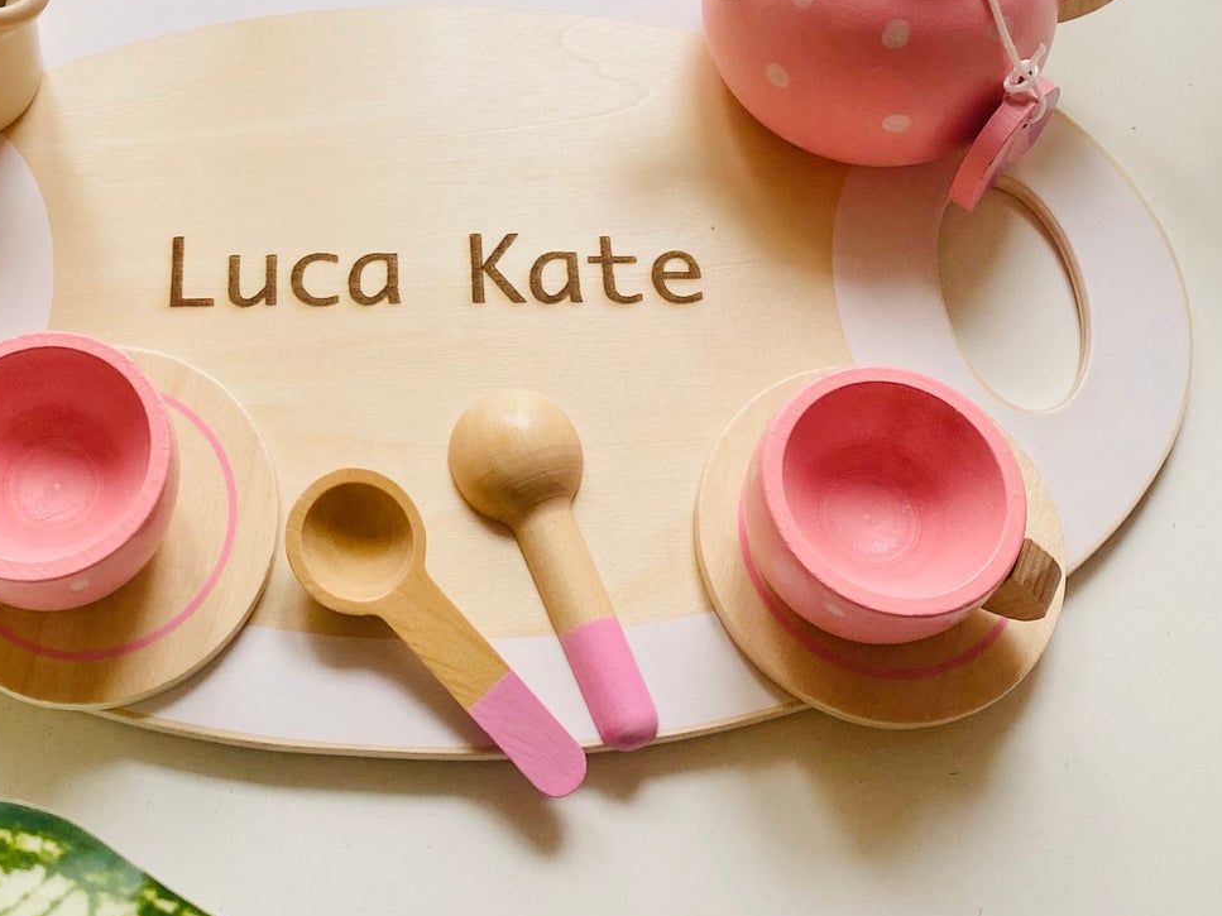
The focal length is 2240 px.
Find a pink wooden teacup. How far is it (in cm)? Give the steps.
Pixel: (890, 512)
Opposite edges: (761, 442), (1052, 591)
Apparent size = √((1052 - 761)² + (591 - 442)²) = 327 px
Real size ≈ 7.5 cm
Depth = focal length × real size / apparent size = 2240 × 7.5 / 327 = 51.4 cm
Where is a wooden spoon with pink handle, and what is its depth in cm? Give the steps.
Pixel: (551, 542)
Opposite edges: (487, 397), (636, 747)
Apparent size = √((636 - 487)² + (747 - 397)²) = 380 px
Real size ≈ 9.0 cm
Depth = focal length × real size / apparent size = 2240 × 9.0 / 380 = 53.1 cm
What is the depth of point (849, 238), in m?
0.572
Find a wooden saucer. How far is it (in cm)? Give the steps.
Pixel: (848, 662)
Opposite edges: (695, 522), (1009, 691)
Apparent size = √((1009 - 695)² + (691 - 522)²) = 357 px
Real size ≈ 8.4 cm
Depth = focal length × real size / apparent size = 2240 × 8.4 / 357 = 52.7 cm
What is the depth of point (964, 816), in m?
0.524
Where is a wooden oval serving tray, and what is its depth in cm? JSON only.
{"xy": [422, 292], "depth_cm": 56.5}
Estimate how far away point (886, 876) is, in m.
0.517
